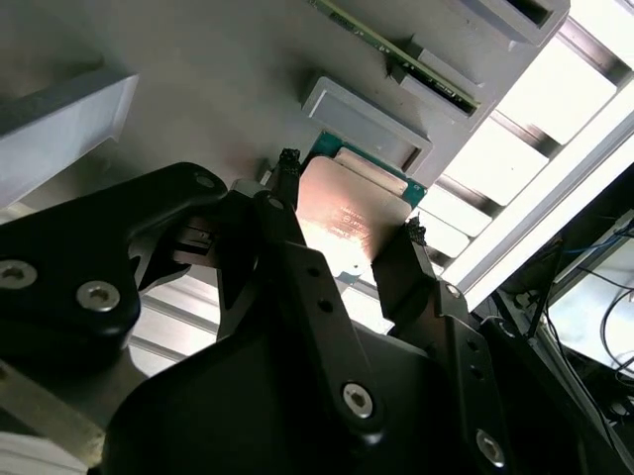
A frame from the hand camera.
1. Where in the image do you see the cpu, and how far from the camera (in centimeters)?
<348, 223>, 14.5 cm
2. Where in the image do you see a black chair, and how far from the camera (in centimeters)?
I can't answer that: there isn't a black chair in the photo.
